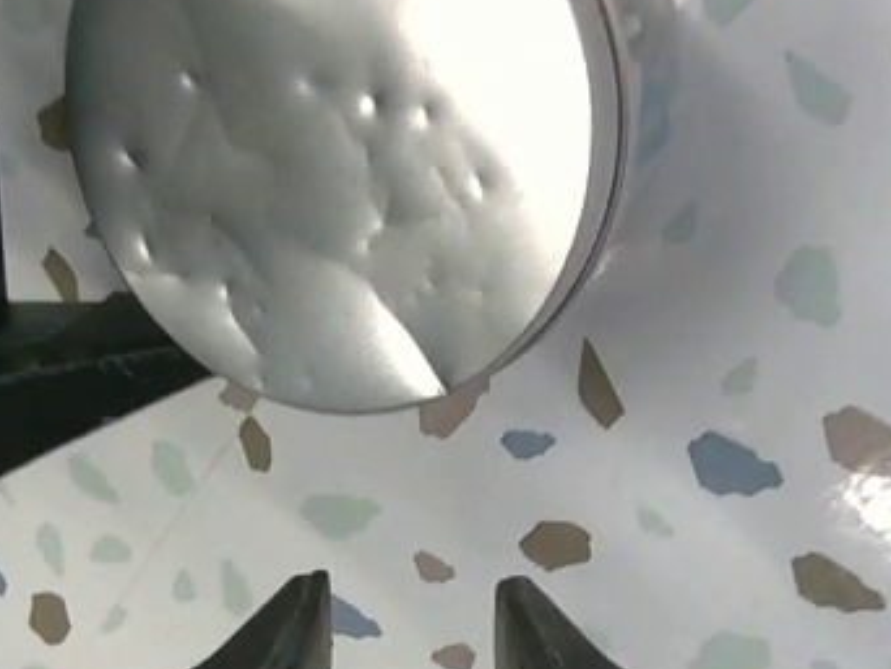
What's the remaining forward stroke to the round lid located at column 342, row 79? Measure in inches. The round lid located at column 342, row 79 lies ahead of the gripper tips, along the gripper axis, by 1.8 inches.
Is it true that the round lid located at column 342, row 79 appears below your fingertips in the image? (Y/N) N.
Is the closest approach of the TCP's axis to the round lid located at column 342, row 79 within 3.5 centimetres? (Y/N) N
